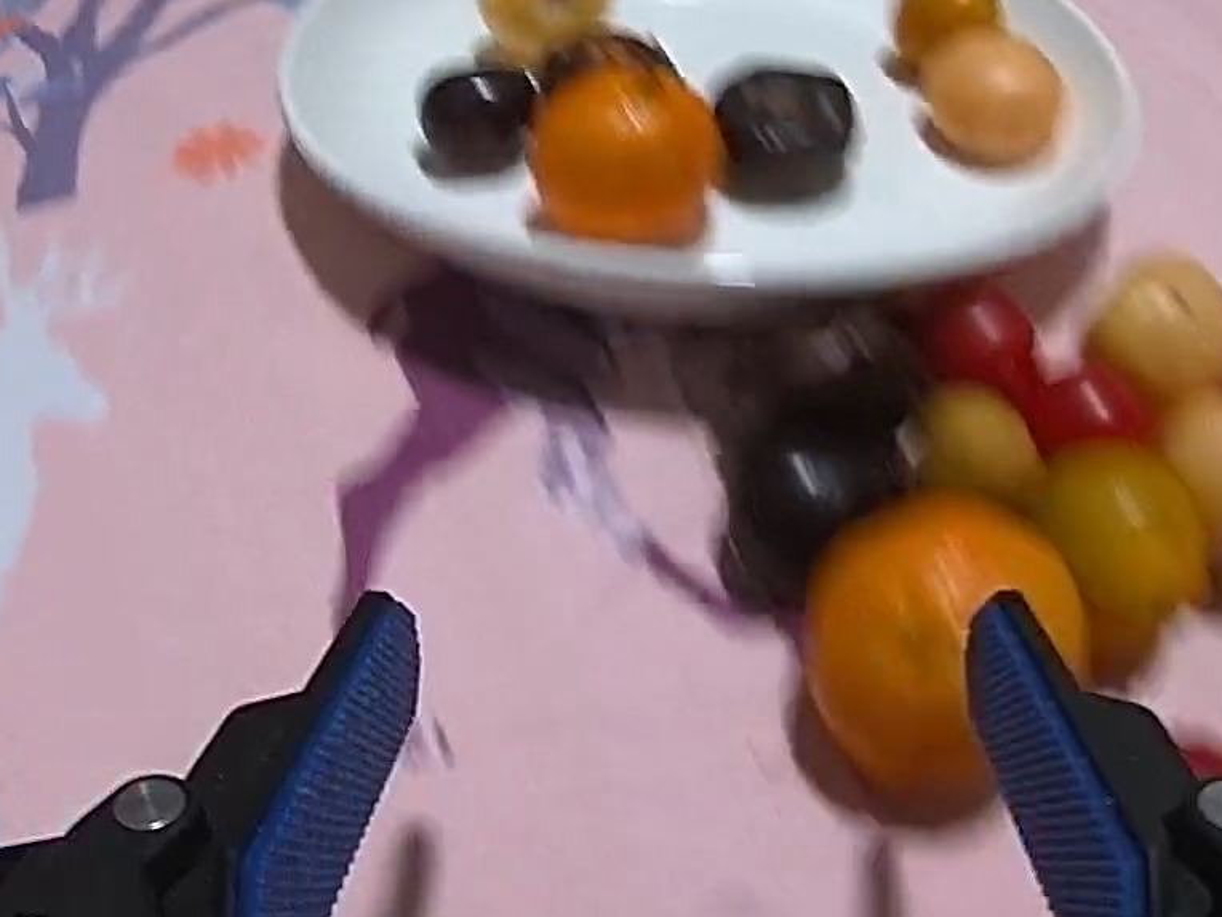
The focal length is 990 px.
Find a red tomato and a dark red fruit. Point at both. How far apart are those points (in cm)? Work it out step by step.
Red tomato: pixel (1090, 402), depth ≈ 19.1 cm
Dark red fruit: pixel (974, 338), depth ≈ 20.7 cm
Difference in the image plane ≈ 2.5 cm
Depth difference = 20.7 − 19.1 = 1.6 cm
Distance = √(difference in the image plane² + depth difference²) = √(2.5² + 1.6²) = 3.0 cm
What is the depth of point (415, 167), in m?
0.263
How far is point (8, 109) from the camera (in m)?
0.305
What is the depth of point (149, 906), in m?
0.060
